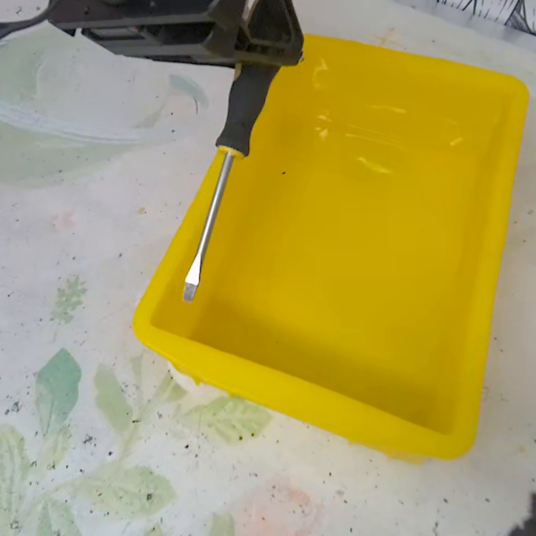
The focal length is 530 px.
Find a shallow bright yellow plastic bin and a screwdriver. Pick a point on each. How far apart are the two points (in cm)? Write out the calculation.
Shallow bright yellow plastic bin: pixel (335, 322), depth ≈ 35.0 cm
Screwdriver: pixel (256, 98), depth ≈ 27.0 cm
Difference in the image plane ≈ 13.0 cm
Depth difference = 35.0 - 27.0 = 8.0 cm
Straight-line distance = √(difference in the image plane² + depth difference²) = √(13.0² + 8.0²) = 15.3 cm
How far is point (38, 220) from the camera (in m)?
0.415
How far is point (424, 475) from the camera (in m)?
0.305
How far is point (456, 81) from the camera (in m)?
0.356
